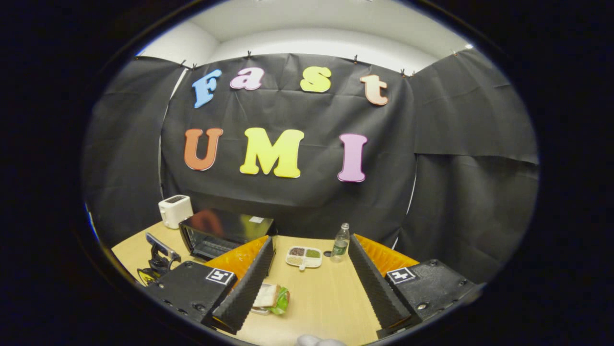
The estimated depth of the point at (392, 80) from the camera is 30.7 inches.
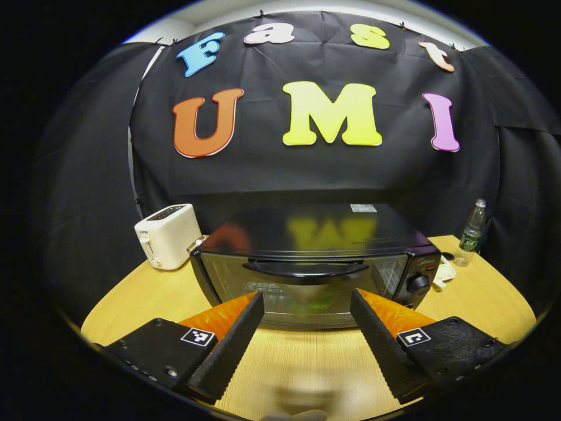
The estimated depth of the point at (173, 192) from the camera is 26.0 inches.
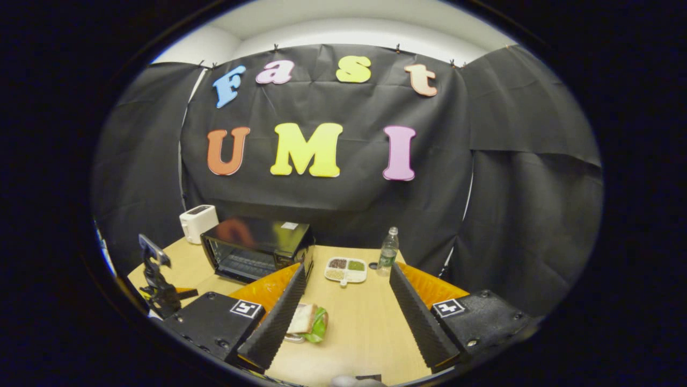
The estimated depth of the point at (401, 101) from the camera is 28.3 inches.
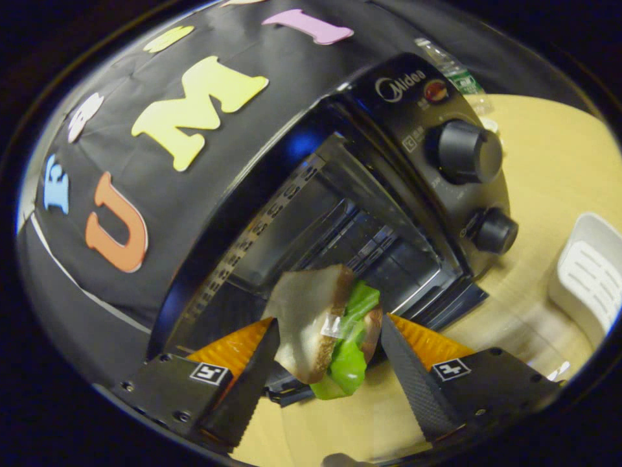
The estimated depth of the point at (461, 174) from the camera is 2.6 inches.
